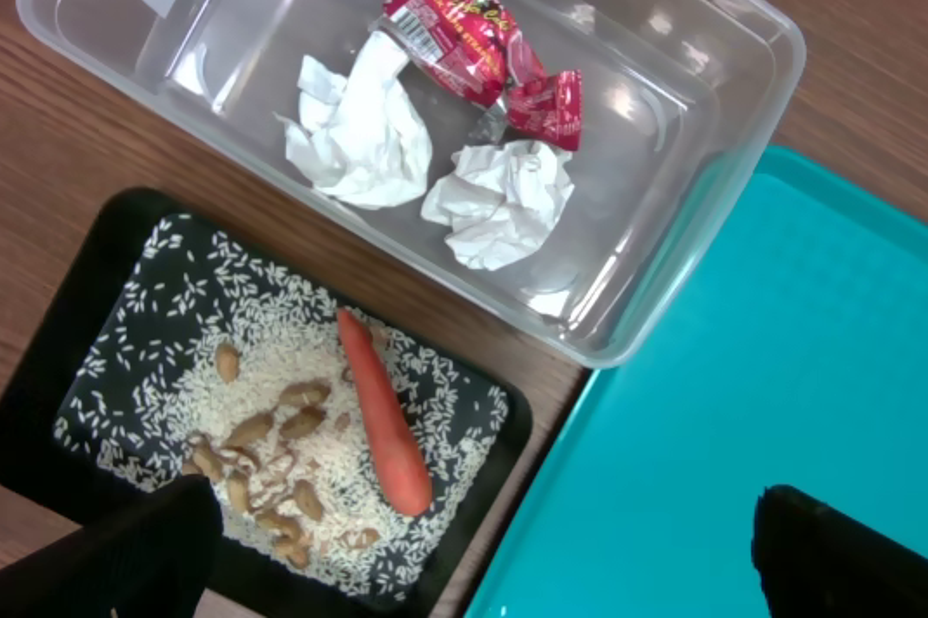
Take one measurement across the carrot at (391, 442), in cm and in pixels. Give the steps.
Real size ≈ 12.8 cm
Opposite edges: (348, 311), (416, 515)
Apparent size = sqrt((416 - 348)^2 + (515 - 311)^2) = 215 px
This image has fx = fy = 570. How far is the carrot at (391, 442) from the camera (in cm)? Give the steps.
Distance from the camera = focal length * real size / apparent size = 570 * 12.8 / 215 = 33.9 cm
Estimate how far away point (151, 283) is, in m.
0.34
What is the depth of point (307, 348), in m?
0.35
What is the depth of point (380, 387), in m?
0.33
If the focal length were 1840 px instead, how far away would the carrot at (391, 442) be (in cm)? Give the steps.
Distance from the camera = focal length * real size / apparent size = 1840 * 12.8 / 215 = 109.5 cm
